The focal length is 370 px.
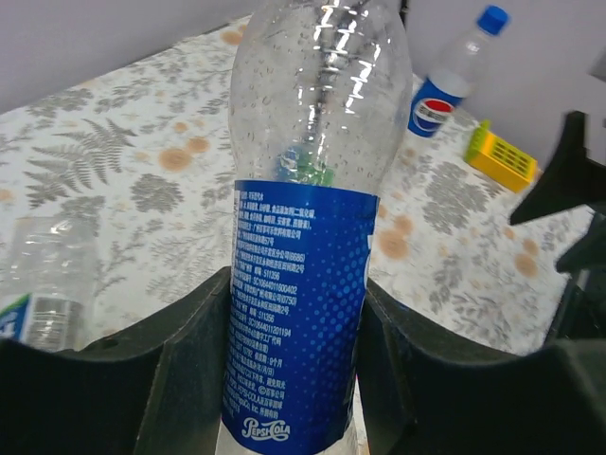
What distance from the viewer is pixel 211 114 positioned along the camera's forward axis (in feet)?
1.793

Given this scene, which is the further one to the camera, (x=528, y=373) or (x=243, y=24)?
(x=243, y=24)

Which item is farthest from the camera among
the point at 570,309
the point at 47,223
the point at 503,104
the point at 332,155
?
the point at 503,104

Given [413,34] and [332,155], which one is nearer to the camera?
[332,155]

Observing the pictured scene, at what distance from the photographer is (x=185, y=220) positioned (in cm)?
45.0

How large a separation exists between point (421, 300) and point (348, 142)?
405 mm

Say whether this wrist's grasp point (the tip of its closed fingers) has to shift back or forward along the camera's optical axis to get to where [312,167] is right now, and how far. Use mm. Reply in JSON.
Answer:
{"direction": "back", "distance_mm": 33}

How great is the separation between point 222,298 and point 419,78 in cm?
76.2

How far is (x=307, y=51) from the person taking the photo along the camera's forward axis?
4.73 inches

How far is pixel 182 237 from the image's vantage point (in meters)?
0.439

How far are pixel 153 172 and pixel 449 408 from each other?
47.6 centimetres

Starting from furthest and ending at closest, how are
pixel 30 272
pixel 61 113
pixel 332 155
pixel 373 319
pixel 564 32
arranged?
pixel 564 32
pixel 61 113
pixel 30 272
pixel 332 155
pixel 373 319

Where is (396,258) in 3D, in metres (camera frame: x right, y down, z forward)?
(0.136, 0.037, 0.501)

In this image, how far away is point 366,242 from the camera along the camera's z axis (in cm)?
11.2

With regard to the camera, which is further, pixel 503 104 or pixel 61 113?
pixel 503 104

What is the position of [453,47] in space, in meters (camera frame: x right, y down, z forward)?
(0.191, -0.221, 0.445)

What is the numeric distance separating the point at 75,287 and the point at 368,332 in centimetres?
31.6

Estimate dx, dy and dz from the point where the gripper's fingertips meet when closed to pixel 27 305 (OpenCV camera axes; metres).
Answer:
(-0.221, 0.044, 0.155)

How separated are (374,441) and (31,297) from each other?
1.064 ft

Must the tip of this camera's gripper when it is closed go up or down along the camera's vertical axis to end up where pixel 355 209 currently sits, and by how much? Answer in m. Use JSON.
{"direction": "up", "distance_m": 0.024}

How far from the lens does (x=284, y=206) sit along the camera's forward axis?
101mm

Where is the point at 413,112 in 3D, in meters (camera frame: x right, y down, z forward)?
(0.165, -0.166, 0.518)

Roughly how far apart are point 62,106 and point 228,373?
51.4cm

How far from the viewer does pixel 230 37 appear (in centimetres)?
64.6

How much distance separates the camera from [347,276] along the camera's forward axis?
4.22 inches

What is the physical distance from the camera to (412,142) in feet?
2.059

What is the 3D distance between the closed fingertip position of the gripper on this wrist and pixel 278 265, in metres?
0.047
